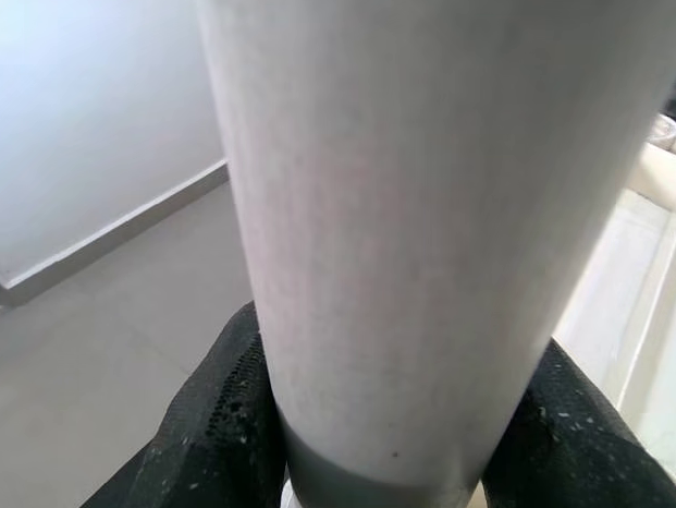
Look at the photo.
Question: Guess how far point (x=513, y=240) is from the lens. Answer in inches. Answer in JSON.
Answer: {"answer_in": 1.8}

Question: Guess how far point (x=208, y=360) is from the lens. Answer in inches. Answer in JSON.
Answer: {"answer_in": 2.7}

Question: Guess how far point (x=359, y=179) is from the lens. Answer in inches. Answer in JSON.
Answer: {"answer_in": 1.7}

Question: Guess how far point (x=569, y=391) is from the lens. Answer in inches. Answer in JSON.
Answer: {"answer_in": 2.4}

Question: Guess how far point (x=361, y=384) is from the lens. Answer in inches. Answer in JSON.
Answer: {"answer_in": 2.1}

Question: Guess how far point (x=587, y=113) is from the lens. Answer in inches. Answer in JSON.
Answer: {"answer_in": 1.6}

